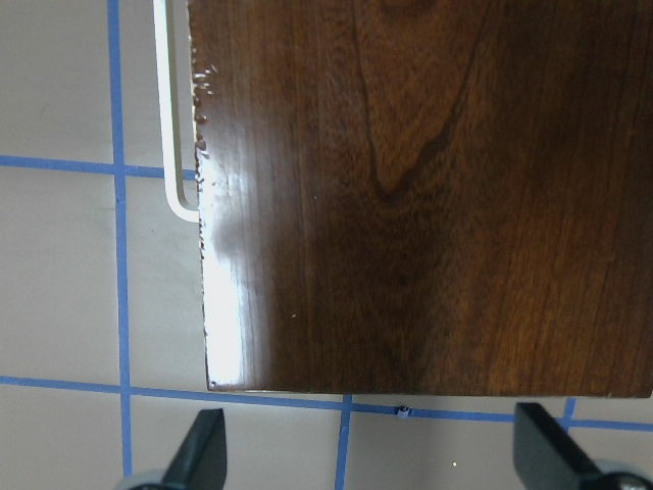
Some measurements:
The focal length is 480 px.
### How much distance separates the camera from the spot at pixel (419, 44)?
Options: 22.8 cm | 10.4 cm
22.8 cm

### How much distance separates the camera from the spot at pixel (221, 169)?
Options: 13.6 cm | 76.8 cm | 24.2 cm | 43.1 cm
24.2 cm

### How much distance separates the camera from the spot at pixel (594, 184)?
Options: 24.4 cm | 11.9 cm
24.4 cm

### How much distance separates the camera from the spot at pixel (272, 126)?
Options: 77.4 cm | 140.1 cm | 42.8 cm | 23.7 cm
23.7 cm

### How much distance separates the camera from the spot at pixel (193, 247)?
Options: 47.8 cm | 76.9 cm | 29.8 cm
47.8 cm

### How much distance separates the camera from the spot at pixel (317, 371)?
Options: 12.6 cm | 27.0 cm
27.0 cm

### distance from camera to the spot at pixel (390, 68)?
Options: 23.0 cm | 46.4 cm
23.0 cm

